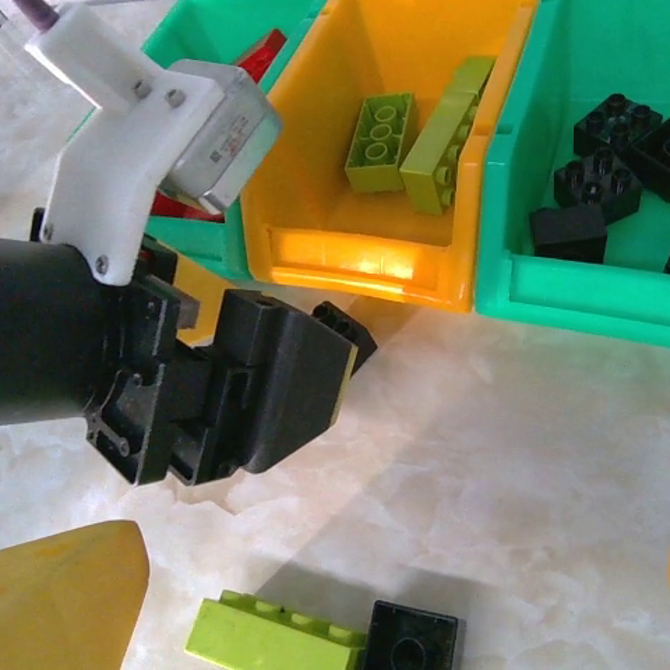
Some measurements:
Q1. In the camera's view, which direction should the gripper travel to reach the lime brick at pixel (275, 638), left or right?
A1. Left.

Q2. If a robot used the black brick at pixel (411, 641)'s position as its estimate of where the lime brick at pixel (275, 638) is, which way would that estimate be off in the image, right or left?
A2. Right.

